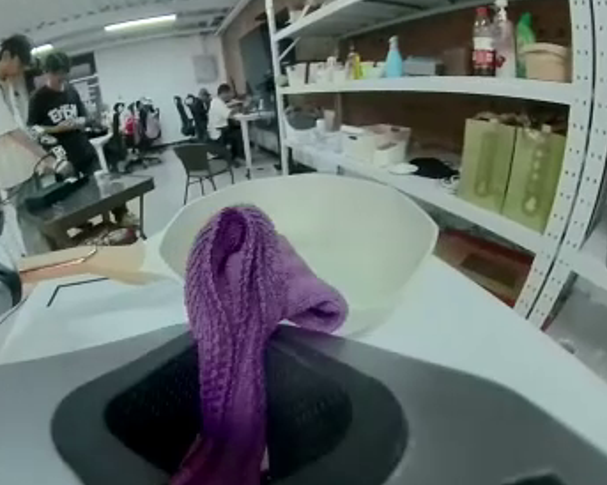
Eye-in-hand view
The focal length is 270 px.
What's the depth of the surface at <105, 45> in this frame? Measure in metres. 3.26
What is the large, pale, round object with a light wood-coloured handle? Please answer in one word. Pan
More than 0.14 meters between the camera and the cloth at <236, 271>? No
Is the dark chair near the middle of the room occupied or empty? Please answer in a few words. It is empty.
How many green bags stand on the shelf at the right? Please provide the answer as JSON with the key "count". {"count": 2}
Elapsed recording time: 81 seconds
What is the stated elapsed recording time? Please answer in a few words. 81 seconds
